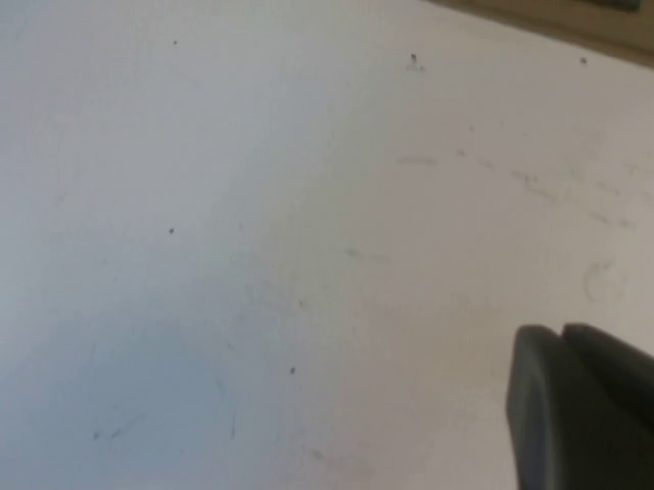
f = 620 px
measured depth of the bottom box at 552,18: 382 mm.
the speckled white counter at 205,256 range from camera: 387 mm.
proximity winner the point at 308,216 vs the point at 598,430: The point at 598,430.
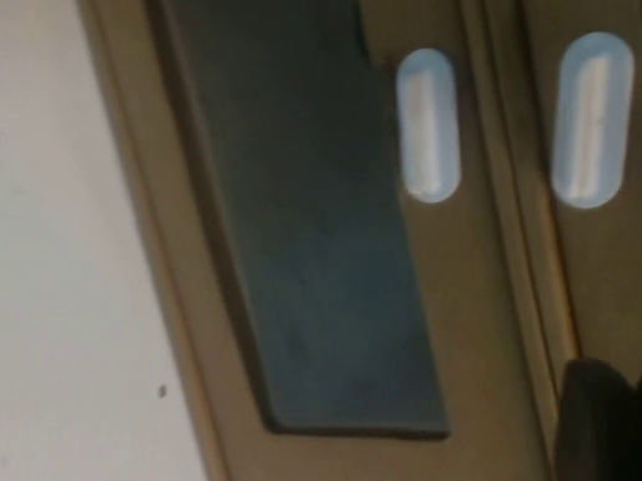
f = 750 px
measured depth of the point at 4,435: 233 mm.
the point at 81,33 range from camera: 277 mm.
